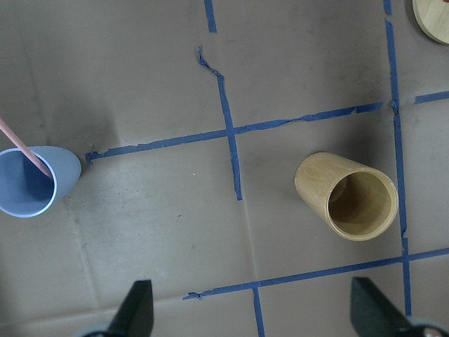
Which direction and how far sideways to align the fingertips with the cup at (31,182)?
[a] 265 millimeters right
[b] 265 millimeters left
b
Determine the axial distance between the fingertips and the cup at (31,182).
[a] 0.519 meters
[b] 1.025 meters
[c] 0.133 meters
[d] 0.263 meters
d
